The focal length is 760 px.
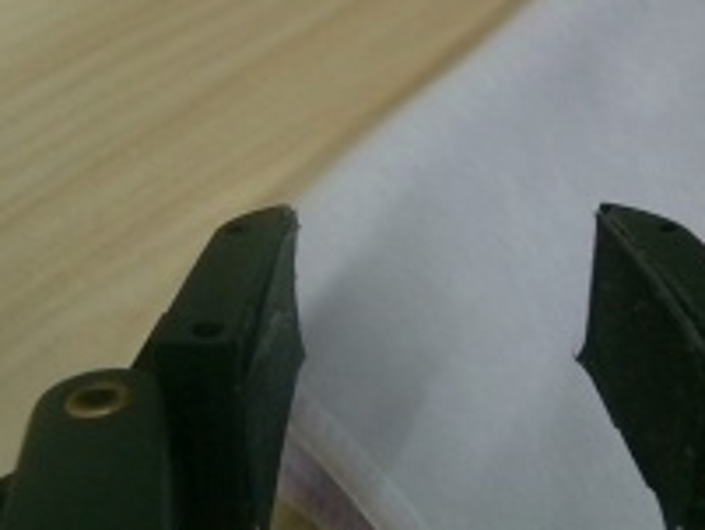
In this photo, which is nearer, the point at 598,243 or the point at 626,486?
the point at 598,243

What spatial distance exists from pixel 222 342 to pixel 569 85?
15.9 cm

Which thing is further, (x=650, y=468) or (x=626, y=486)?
(x=626, y=486)

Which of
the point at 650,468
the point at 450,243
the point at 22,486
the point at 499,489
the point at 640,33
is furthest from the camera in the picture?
the point at 640,33

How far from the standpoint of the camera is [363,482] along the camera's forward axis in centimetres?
14.3

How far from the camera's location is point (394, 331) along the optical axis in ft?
0.519

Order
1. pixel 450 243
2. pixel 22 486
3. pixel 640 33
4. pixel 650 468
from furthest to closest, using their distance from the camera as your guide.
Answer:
pixel 640 33, pixel 450 243, pixel 650 468, pixel 22 486

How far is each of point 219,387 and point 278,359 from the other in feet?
0.053

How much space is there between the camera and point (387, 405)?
149 millimetres

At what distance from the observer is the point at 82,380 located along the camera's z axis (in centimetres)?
7.4

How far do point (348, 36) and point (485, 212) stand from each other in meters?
0.063

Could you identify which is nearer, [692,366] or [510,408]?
[692,366]

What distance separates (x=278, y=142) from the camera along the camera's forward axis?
7.11 inches

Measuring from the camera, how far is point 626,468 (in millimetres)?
152

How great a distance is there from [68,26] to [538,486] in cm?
15.0

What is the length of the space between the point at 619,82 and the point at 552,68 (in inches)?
0.81

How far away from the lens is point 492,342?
16.3 cm

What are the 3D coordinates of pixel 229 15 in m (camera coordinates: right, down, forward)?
(-0.032, -0.065, 0.197)

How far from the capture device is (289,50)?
195 mm

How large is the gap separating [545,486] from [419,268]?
0.051 metres

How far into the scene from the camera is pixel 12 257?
15.4 centimetres

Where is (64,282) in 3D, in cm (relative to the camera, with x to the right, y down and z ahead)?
(-5.7, 0.3, 15.3)

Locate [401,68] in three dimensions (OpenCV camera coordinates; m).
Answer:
(0.013, -0.052, 0.200)
